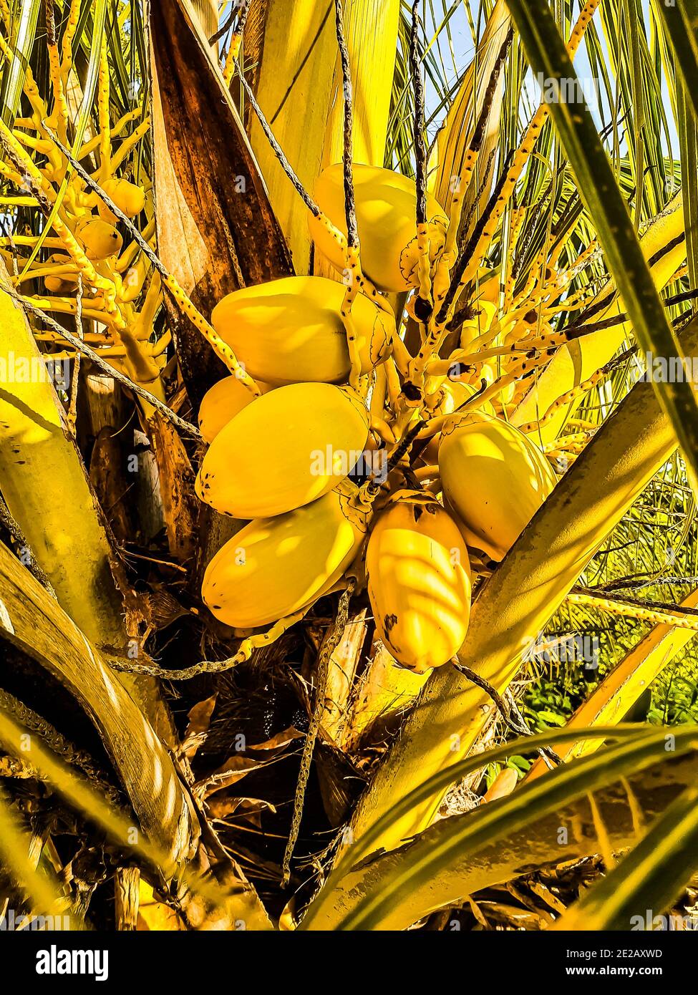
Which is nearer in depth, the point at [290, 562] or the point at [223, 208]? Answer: point at [290, 562]
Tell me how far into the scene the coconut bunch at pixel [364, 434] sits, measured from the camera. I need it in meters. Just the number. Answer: 1.18
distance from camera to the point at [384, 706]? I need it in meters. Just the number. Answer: 1.58
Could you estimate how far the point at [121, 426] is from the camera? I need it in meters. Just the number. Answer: 1.60
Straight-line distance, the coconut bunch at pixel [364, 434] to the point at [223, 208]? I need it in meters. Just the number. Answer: 0.38
